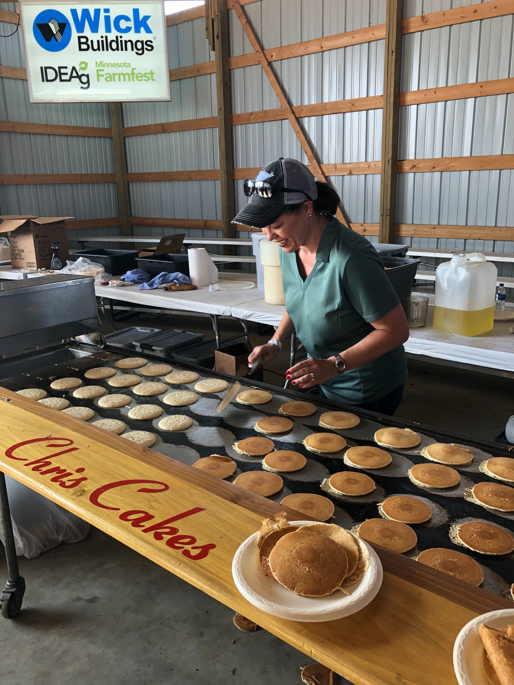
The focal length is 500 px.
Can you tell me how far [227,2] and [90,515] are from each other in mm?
7742

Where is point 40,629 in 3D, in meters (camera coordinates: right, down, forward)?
(-0.83, 1.10, 1.91)

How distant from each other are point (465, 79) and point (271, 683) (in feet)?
18.8

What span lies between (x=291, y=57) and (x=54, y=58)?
2.90 meters

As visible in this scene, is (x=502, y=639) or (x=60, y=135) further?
(x=60, y=135)

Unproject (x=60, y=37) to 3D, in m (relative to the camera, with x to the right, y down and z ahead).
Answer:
(-2.25, -3.50, 5.76)

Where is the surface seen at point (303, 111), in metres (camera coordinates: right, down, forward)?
(0.60, -3.00, 6.52)

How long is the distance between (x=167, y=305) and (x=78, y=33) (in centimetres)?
394

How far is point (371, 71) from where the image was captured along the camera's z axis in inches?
231

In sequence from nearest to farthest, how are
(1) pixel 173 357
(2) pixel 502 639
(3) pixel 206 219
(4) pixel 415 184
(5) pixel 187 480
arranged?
(2) pixel 502 639 → (5) pixel 187 480 → (1) pixel 173 357 → (4) pixel 415 184 → (3) pixel 206 219

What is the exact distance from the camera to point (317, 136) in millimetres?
6520

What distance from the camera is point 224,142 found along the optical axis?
24.1ft

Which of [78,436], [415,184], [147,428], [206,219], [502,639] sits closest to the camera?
[502,639]

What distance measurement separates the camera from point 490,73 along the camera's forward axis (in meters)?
5.11

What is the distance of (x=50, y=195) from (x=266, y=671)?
813 cm

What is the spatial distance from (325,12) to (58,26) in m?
3.14

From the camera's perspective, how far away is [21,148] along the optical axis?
7.80m

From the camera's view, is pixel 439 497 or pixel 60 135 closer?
pixel 439 497

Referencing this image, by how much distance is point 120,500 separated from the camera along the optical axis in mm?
1066

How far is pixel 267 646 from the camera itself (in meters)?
1.84

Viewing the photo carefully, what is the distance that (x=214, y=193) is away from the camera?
25.6 feet

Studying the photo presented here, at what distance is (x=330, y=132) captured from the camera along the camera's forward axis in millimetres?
6383
